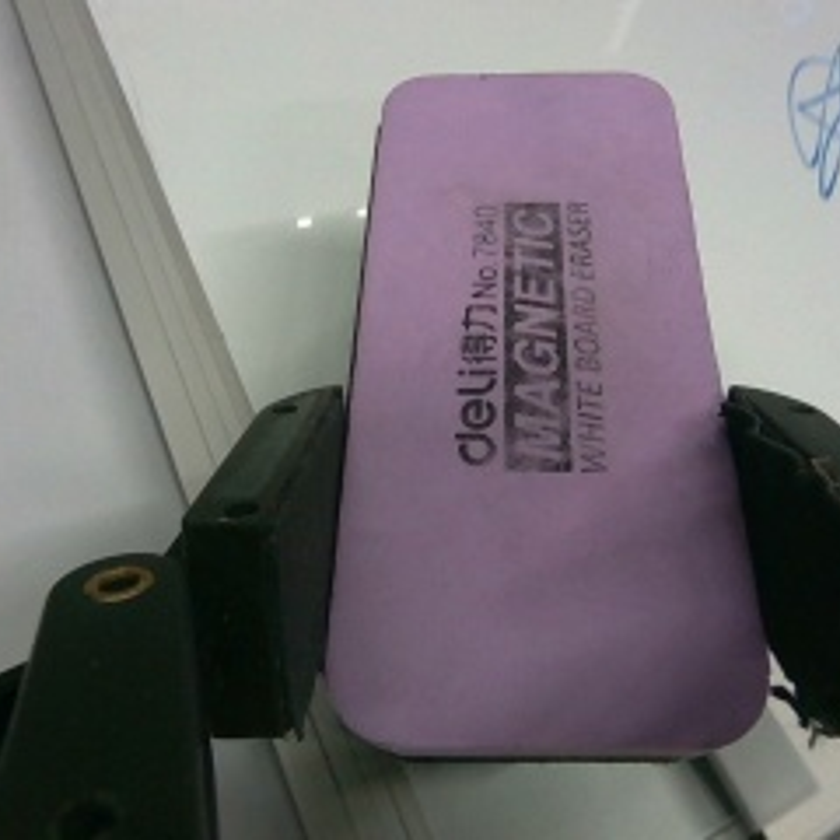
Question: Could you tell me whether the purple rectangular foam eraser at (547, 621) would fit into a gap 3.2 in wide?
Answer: yes

